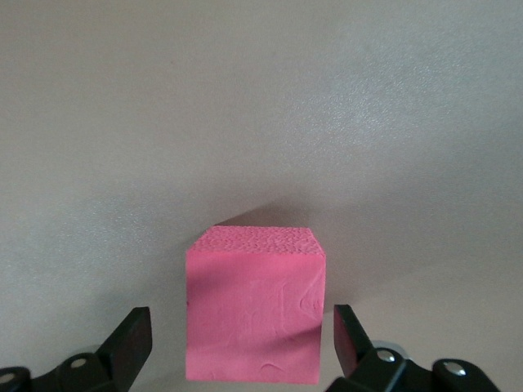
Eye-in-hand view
What is the full left/right, up/down, forward/back move of the jaws toward the red block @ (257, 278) in cm? Use a full sentence.

Using the gripper's own axes, the move from the fingertips to the red block is 0.8 centimeters right, 2.9 centimeters up and 2.6 centimeters back.

